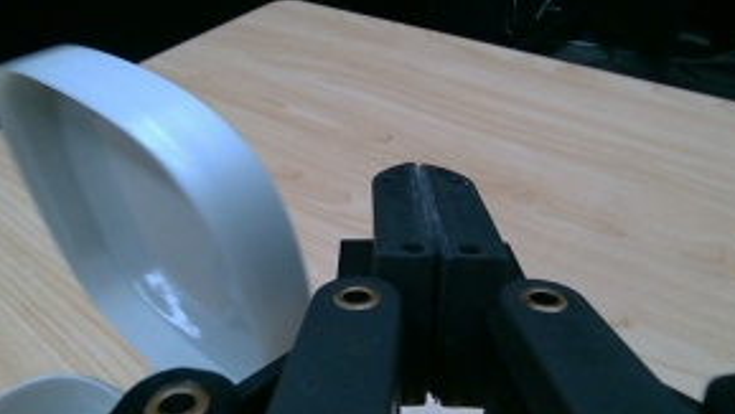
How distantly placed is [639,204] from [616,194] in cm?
1.4

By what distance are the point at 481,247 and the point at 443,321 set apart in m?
0.012

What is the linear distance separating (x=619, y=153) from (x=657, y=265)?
0.323 feet

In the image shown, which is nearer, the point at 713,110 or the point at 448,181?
the point at 448,181

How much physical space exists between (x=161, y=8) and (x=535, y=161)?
3.094 feet

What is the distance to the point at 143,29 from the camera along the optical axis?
1.049 m

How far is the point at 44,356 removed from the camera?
0.270m

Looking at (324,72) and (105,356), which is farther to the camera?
(324,72)

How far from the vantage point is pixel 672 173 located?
33.5cm

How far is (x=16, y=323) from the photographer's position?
28.7 centimetres

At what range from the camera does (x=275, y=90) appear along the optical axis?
1.474 ft

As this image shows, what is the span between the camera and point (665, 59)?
1514mm

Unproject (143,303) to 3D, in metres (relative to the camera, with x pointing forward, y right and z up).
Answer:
(0.208, -0.083, -0.036)

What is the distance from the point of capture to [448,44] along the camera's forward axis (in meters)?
0.492

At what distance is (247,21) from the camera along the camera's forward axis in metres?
0.562

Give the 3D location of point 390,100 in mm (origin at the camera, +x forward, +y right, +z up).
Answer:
(425, 18, 83)

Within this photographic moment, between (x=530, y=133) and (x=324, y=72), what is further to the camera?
(x=324, y=72)

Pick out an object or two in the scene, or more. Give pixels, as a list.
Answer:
- lid [141, 219]
